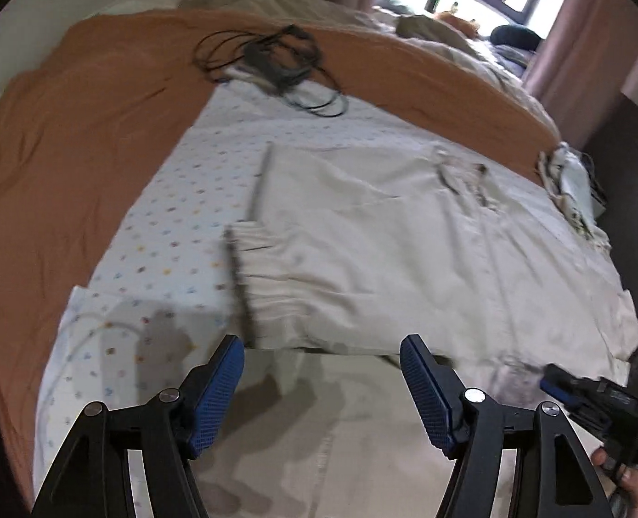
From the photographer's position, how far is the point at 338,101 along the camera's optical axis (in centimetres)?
48.8

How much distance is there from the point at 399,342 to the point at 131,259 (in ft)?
0.895

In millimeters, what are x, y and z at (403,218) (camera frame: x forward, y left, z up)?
(354, -110, 54)

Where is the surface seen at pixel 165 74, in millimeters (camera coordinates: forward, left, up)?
(362, 269, 326)

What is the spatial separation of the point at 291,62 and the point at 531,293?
0.577 meters

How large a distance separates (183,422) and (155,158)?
14.56 inches

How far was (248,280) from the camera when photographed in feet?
0.756

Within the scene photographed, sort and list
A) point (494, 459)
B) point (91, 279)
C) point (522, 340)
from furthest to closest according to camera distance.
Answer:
point (522, 340)
point (91, 279)
point (494, 459)

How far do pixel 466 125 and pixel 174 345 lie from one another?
2.395ft

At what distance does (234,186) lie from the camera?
324 millimetres

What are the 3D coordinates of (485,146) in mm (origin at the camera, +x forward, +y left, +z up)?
(593, -429, 292)

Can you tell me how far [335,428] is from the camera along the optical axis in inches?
7.31

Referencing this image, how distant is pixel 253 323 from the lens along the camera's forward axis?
220 mm

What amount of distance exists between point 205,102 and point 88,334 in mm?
398

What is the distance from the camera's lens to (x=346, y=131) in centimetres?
45.9

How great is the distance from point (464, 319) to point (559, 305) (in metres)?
0.254

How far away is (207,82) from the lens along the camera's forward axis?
40.5cm

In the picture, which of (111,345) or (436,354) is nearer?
(111,345)

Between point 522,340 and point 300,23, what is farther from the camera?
point 300,23

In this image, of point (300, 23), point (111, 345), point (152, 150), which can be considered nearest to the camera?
point (111, 345)

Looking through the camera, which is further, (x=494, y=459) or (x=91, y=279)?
(x=91, y=279)

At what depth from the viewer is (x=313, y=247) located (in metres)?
0.291

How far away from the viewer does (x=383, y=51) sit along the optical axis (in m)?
0.490
